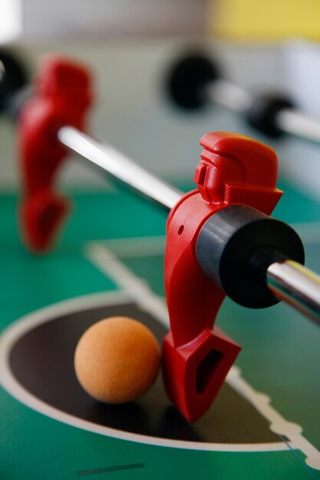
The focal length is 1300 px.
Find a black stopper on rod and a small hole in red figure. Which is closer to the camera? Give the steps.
Black stopper on rod: at (245, 252), depth ≈ 46.2 cm
Small hole in red figure: at (207, 369), depth ≈ 53.0 cm
Compare the depths: 46.2 < 53.0
Answer: black stopper on rod
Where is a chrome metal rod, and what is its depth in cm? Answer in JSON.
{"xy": [120, 166], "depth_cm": 60.1}
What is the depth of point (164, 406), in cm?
54.8
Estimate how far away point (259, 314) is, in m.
0.662
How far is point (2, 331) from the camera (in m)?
0.636
